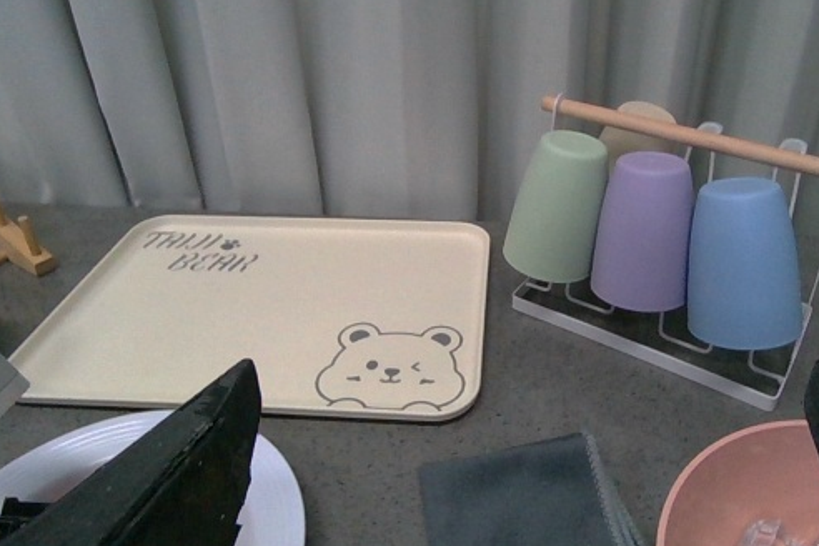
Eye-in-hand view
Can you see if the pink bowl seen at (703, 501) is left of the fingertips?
No

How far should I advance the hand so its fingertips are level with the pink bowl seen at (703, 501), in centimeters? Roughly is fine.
Roughly 15 cm.

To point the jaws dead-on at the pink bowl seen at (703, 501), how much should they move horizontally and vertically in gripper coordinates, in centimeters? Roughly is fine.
12 cm right / 23 cm down.

